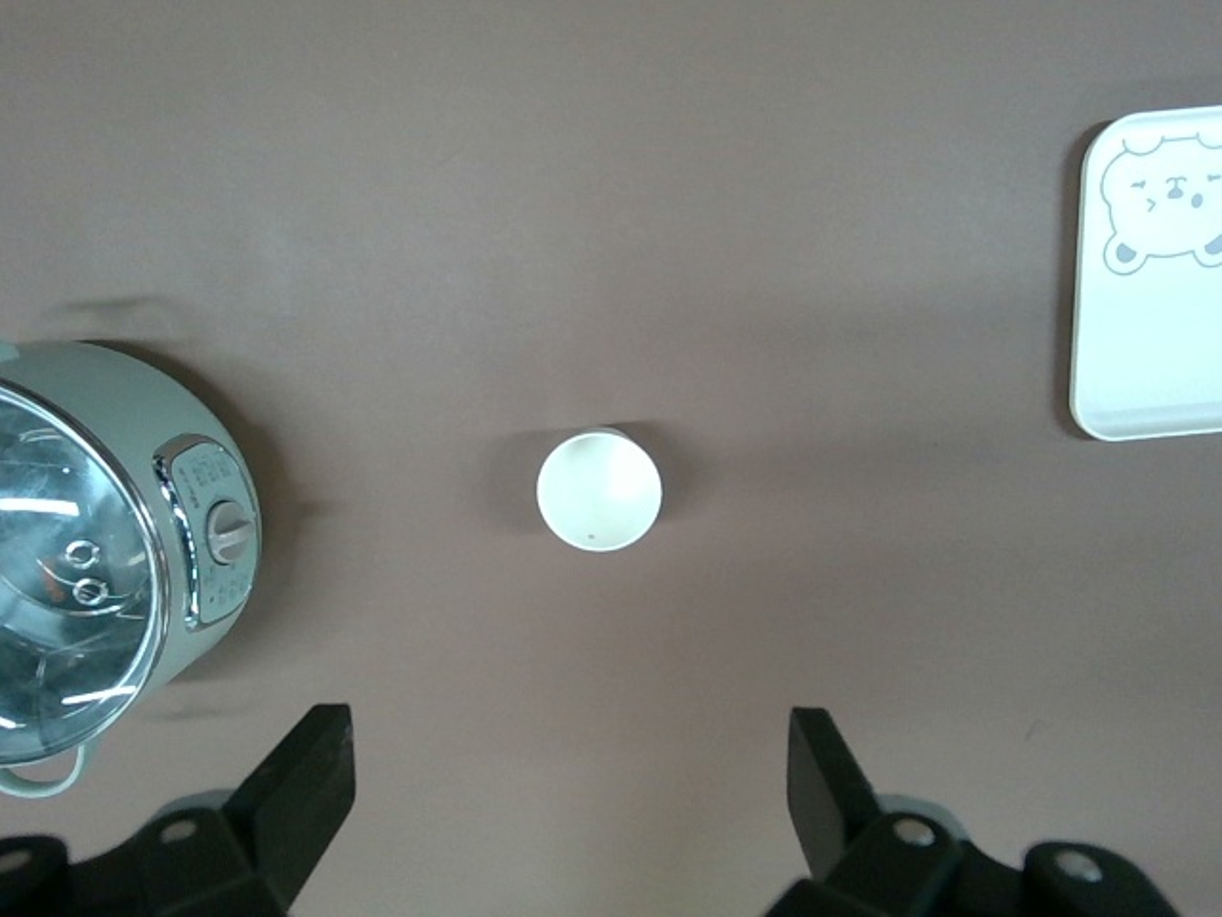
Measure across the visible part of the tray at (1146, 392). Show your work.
Physical size ≈ 22.2 cm
Opposite edges: (1144, 113), (1144, 438)
Apparent size = 438 - 113 = 325 px
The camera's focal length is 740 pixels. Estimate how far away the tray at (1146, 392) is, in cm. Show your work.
Distance = focal length · physical size / apparent size = 740 · 22.2 / 325 = 50.5 cm
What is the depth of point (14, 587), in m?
0.49
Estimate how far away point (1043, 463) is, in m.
0.55
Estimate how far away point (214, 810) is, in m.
0.11
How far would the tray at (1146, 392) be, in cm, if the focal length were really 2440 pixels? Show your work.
Distance = focal length · physical size / apparent size = 2440 · 22.2 / 325 = 166.7 cm
